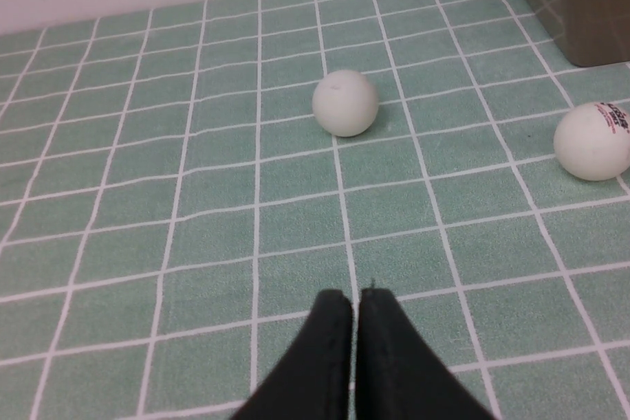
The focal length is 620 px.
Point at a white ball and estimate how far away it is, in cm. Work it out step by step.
Position in the image: (595, 132)
Edge pixels: (596, 102), (596, 180)
Apparent size = 180 − 102 = 78 px
True size ≈ 3.9 cm
Distance from the camera = focal length × true size / apparent size = 620 × 3.9 / 78 = 31.0 cm
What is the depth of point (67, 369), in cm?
28.3
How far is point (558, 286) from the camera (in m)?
0.279
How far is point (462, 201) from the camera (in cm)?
32.6
